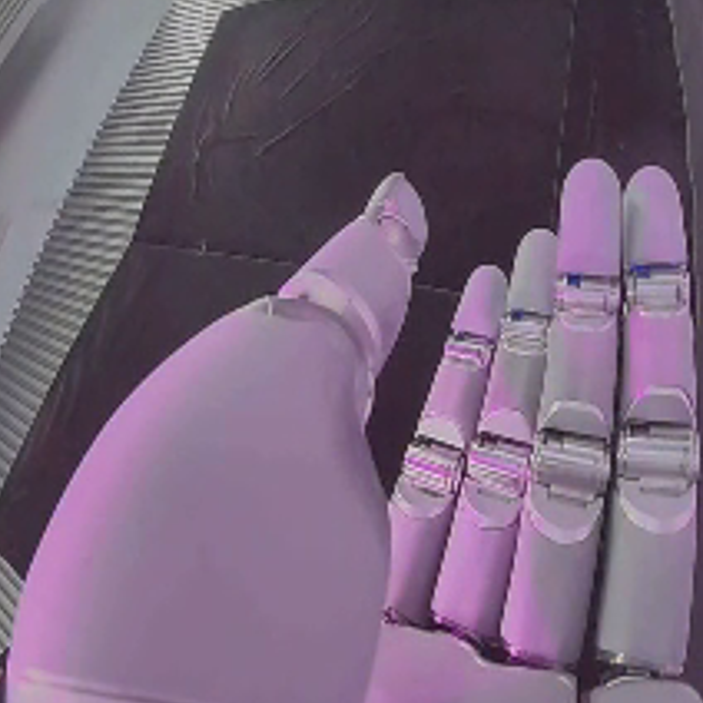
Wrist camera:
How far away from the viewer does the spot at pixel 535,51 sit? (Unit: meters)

0.87 meters.

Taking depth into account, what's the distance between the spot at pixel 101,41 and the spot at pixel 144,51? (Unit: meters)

0.28 meters.

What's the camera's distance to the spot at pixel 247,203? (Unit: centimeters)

103 centimeters.

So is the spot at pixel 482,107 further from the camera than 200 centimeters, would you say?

Nope.

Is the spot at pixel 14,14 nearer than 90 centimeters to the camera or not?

Nope.

